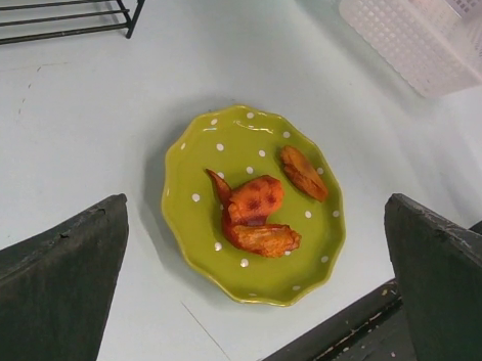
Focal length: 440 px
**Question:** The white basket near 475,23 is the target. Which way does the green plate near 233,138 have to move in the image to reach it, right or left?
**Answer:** Right

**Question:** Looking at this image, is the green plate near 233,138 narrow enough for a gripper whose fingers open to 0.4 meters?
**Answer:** Yes

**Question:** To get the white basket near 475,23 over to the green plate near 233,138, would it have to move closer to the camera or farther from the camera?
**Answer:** Closer

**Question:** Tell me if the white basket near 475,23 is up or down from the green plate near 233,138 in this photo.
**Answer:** Up

